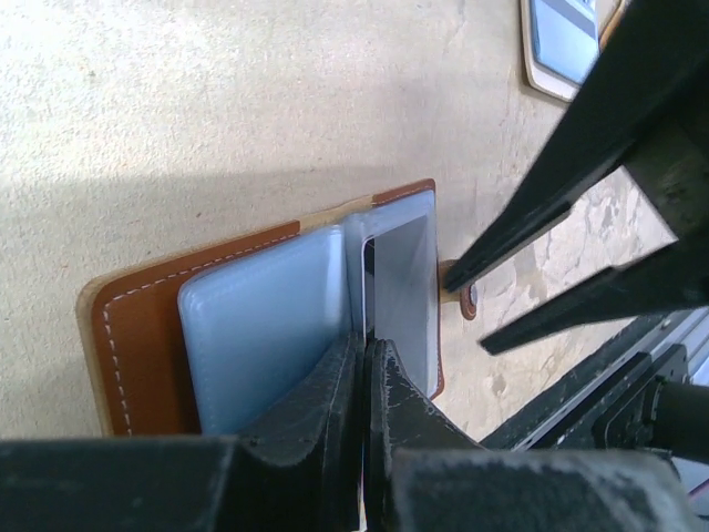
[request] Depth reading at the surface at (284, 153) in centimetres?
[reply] 17.9 cm
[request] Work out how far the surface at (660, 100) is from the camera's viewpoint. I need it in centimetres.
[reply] 10.3 cm
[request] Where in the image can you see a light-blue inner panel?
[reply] (259, 321)
